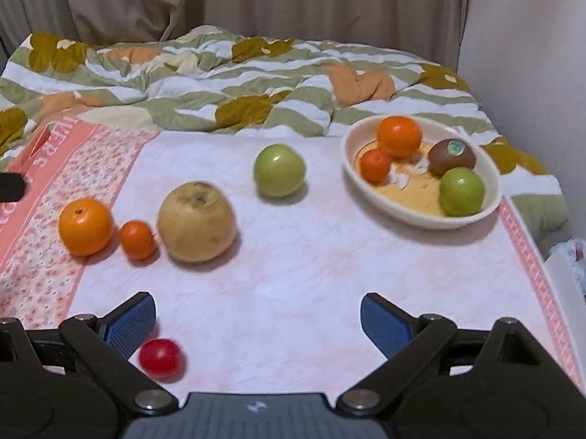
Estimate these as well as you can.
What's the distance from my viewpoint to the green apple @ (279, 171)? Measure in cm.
35.3 cm
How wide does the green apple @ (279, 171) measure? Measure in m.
0.056 m
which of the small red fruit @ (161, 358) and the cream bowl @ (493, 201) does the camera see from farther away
the cream bowl
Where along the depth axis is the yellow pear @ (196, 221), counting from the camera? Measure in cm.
28.9 cm
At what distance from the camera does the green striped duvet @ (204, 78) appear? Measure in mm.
1022 mm
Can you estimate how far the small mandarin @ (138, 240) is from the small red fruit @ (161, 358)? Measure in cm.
11.5 cm
